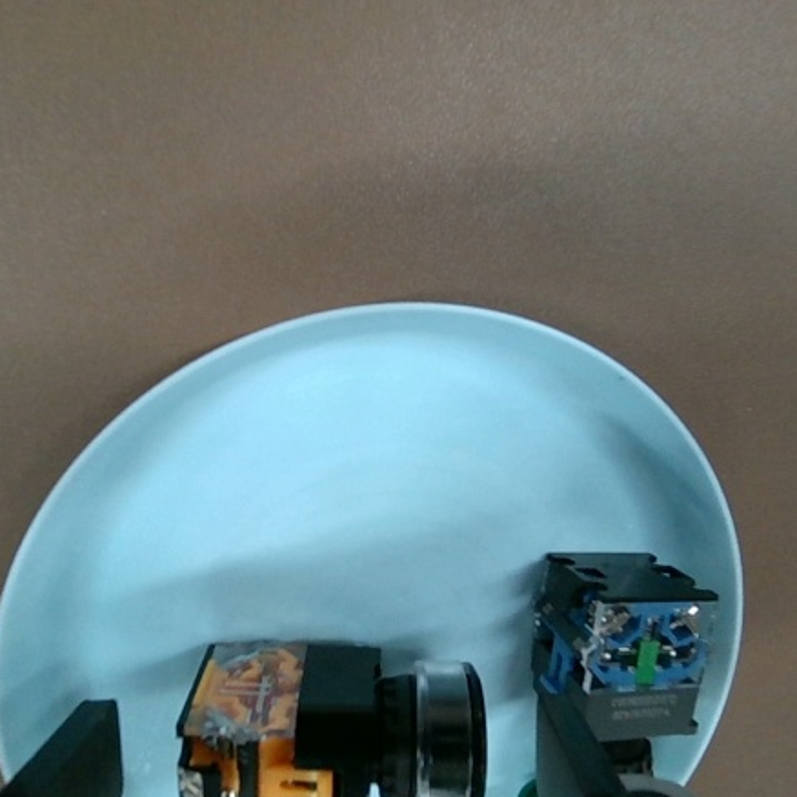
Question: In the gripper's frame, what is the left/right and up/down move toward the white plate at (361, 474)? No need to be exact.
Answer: right by 1 centimeter; up by 5 centimeters

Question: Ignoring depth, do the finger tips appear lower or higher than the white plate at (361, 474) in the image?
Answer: lower

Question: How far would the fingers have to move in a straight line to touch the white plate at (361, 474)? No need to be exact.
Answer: 6 centimeters

